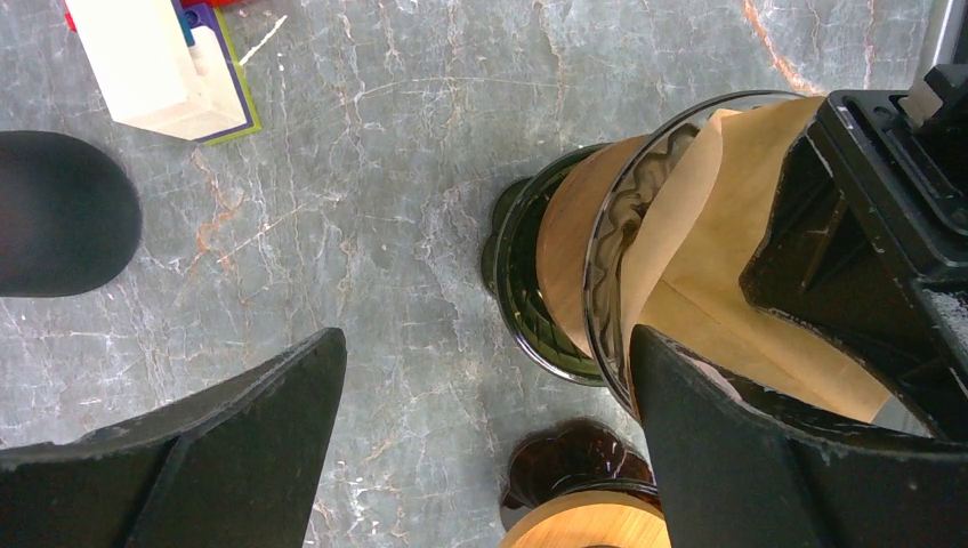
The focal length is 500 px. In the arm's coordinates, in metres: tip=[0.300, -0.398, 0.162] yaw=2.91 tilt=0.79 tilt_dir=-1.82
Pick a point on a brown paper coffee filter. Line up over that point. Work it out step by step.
Brown paper coffee filter: pixel (801, 362)
Going straight down, the gripper lands at: (484, 283)
Gap right in the picture ≈ 0.095 m
Gap up in the picture ≈ -0.008 m
Picture right, in the arm's axes = (cos(yaw), sin(yaw)) = (cos(2.91), sin(2.91)) = (-0.973, 0.230)
Picture up, in the arm's axes = (-sin(yaw), cos(yaw)) = (-0.230, -0.973)
Move = gap right × picture right + gap up × picture up = 0.095 × (-0.973, 0.230) + (-0.008) × (-0.230, -0.973) = (-0.091, 0.030) m
Target = tip + move = (0.300, -0.398) + (-0.091, 0.030) = (0.209, -0.368) m
Distance to move = √((-0.091)² + 0.030²) = 0.096 m
Already lined up (within 0.02 m)? 0.096 ≥ 0.02, so no
